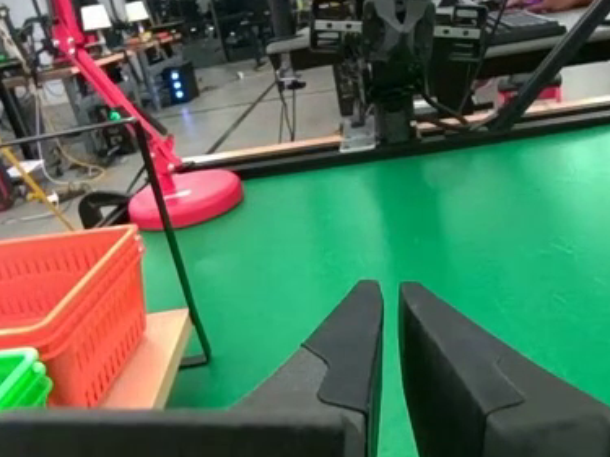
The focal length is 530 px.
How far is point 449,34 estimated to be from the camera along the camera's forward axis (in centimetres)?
54.6

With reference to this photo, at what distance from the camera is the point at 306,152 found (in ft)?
2.663

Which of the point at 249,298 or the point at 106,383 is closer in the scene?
the point at 106,383

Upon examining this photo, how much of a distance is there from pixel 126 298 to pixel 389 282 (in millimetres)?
212

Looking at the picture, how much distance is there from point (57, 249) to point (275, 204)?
1.143 feet

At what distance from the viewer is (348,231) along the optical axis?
547 mm

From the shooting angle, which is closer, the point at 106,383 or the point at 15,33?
the point at 106,383

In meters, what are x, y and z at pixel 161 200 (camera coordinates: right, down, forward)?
(-0.091, -0.018, 0.343)

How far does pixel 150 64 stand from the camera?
462.5 cm

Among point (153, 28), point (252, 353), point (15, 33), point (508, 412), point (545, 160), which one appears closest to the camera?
point (508, 412)

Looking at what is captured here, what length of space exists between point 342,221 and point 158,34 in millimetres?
4457

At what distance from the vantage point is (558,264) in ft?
1.346

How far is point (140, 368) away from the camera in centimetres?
31.8

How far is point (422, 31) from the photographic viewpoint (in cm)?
52.6

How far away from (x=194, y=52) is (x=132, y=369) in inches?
186.00

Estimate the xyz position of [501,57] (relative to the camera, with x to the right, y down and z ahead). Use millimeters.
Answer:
(383, -332, 996)

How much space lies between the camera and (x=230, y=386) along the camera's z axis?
360mm

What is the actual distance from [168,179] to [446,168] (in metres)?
0.357

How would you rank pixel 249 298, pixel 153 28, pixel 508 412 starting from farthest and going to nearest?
pixel 153 28
pixel 249 298
pixel 508 412

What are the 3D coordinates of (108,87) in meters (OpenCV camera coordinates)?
(-0.252, -0.182, 0.687)

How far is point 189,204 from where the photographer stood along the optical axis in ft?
2.161

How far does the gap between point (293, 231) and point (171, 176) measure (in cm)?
21.1

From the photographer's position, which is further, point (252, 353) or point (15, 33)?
point (15, 33)
